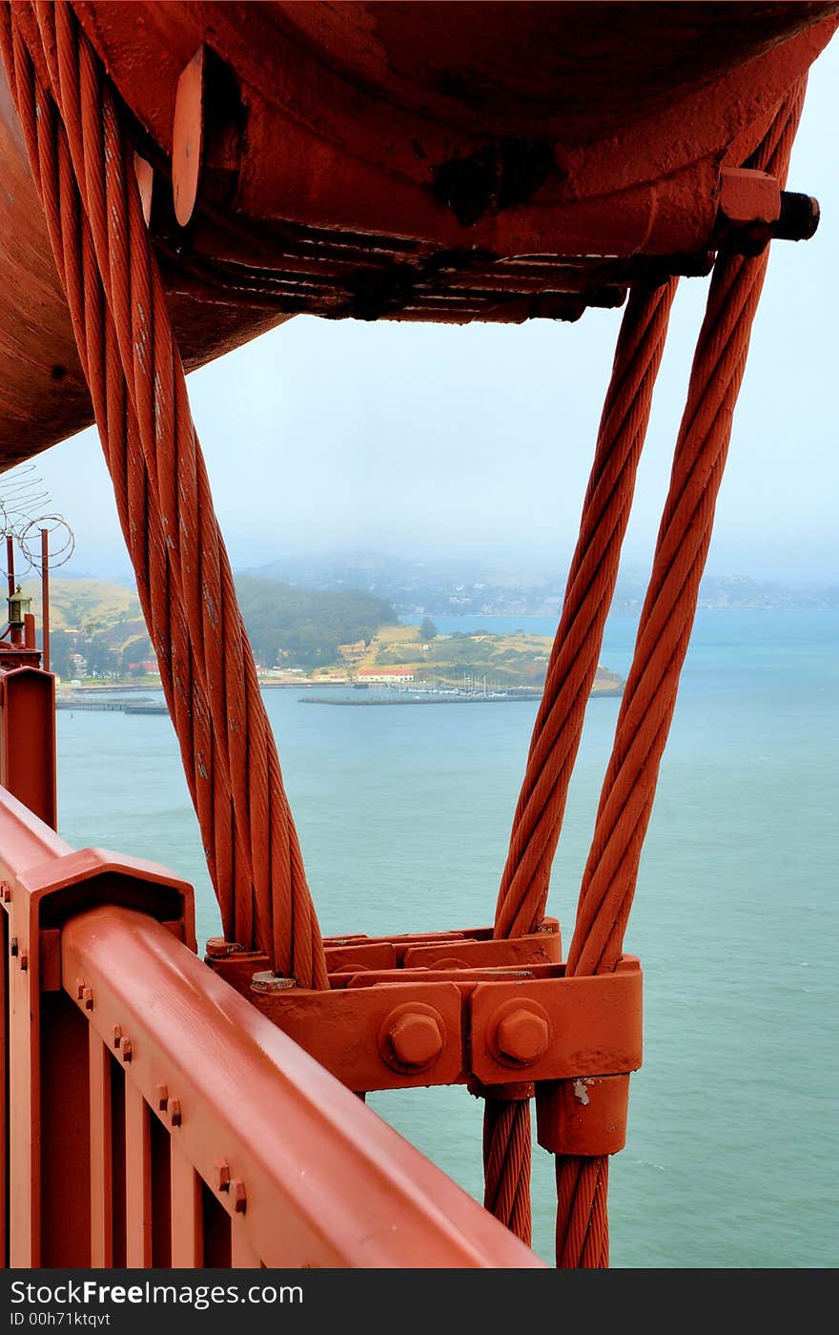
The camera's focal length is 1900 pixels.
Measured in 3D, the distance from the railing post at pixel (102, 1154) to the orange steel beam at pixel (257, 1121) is fifty-two centimetres.
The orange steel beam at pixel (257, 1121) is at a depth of one hundred sixty-three centimetres.
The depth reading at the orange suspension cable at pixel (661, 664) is two hundred thirty-two centimetres.
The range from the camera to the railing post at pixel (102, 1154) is two hundred eight centimetres.
